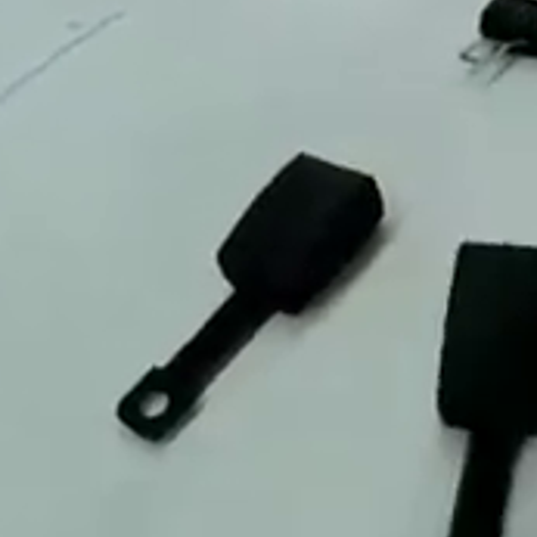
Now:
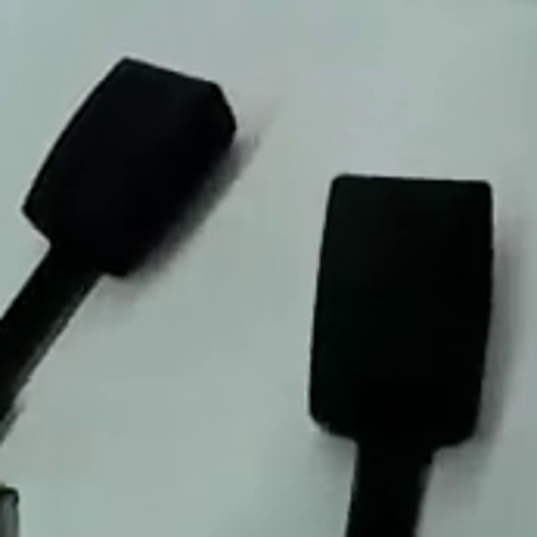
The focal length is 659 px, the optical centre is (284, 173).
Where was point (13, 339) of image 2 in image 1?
[201, 353]
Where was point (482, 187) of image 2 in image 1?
out of view
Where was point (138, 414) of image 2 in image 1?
[300, 410]
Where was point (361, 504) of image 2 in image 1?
[470, 475]
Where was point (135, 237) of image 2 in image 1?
[305, 285]
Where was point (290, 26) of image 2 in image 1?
[424, 138]
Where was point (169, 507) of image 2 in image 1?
[321, 477]
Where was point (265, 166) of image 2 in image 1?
[405, 240]
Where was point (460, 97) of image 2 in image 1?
out of view
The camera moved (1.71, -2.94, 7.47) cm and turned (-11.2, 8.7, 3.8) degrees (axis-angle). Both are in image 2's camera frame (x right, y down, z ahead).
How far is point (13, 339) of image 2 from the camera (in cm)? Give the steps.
In image 1: (201, 353)
Lens distortion: too large to triangulate
Estimated depth ≈ 20.4 cm
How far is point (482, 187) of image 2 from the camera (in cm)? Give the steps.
In image 1: out of view, so can't triangulate
Estimated depth ≈ 18.4 cm
